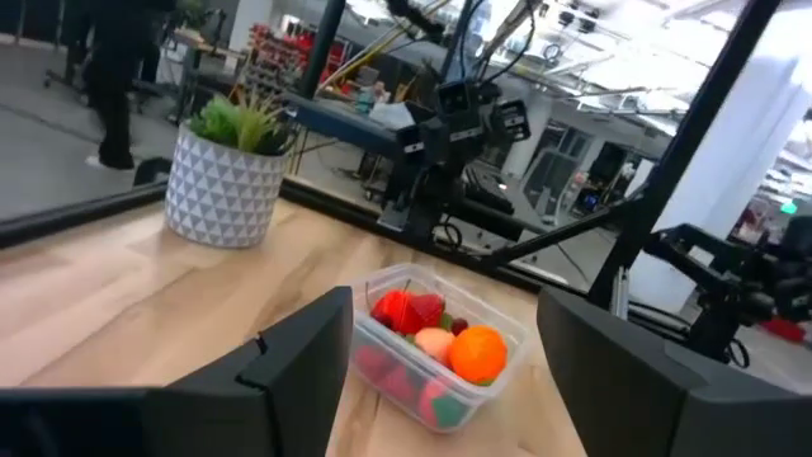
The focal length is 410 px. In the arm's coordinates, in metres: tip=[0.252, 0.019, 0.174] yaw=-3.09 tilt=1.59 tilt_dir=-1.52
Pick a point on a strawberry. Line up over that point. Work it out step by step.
Strawberry: pixel (426, 304)
Spot straight below the gripper: below the image
Gap right in the image ≈ 0.053 m
Gap up in the image ≈ 0.248 m
Image right, in the arm's axes = (cos(yaw), sin(yaw)) = (cos(-3.09), sin(-3.09)) = (-0.999, -0.052)
Image up, in the arm's axes = (-sin(yaw), cos(yaw)) = (0.052, -0.999)
Move = gap right * image right + gap up * image up = 0.053 * (-0.999, -0.052) + 0.248 * (0.052, -0.999) = (-0.040, -0.251) m
Target = tip + move = (0.252, 0.019) + (-0.040, -0.251) = (0.212, -0.232) m
Length of the move = sqrt((-0.040)^2 + (-0.251)^2) = 0.254 m
Lined up already (within 0.02 m)? 0.254 >= 0.02, so no
